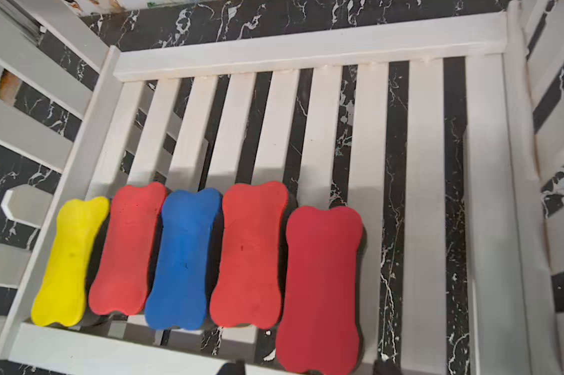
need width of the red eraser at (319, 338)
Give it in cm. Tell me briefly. To fit around the red eraser at (319, 338), the fingers should spread 3.4 centimeters.
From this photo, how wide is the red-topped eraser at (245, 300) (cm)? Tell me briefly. The width of the red-topped eraser at (245, 300) is 3.2 centimeters.
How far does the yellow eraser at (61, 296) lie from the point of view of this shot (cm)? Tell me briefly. Measured from the camera, the yellow eraser at (61, 296) is 19.1 centimeters away.
